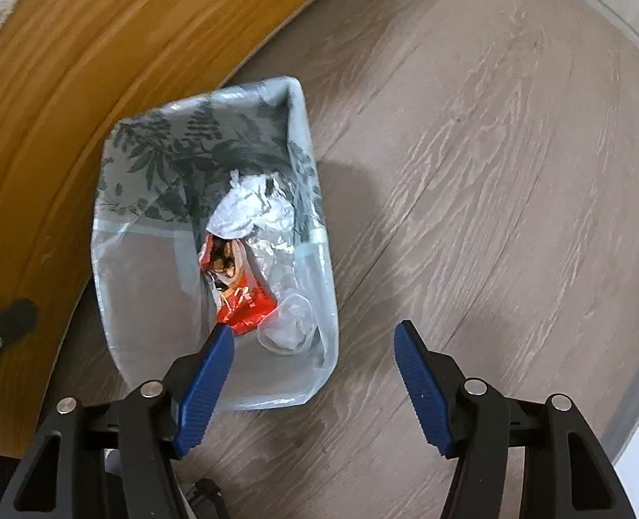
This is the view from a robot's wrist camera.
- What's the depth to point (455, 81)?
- 0.469 metres
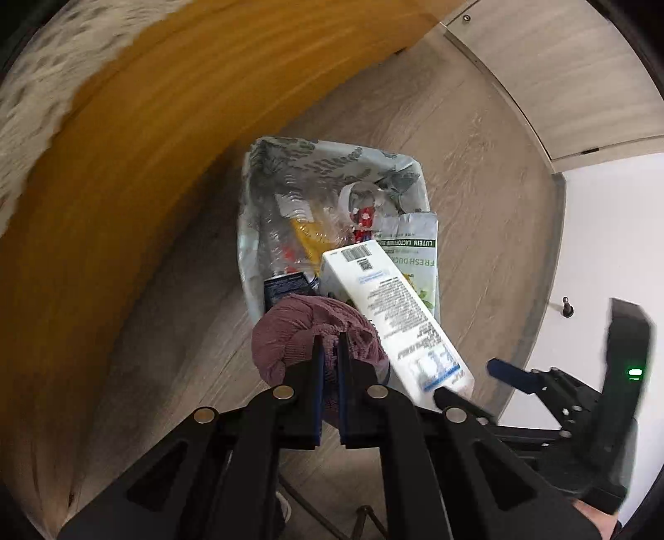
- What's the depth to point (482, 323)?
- 0.623 metres
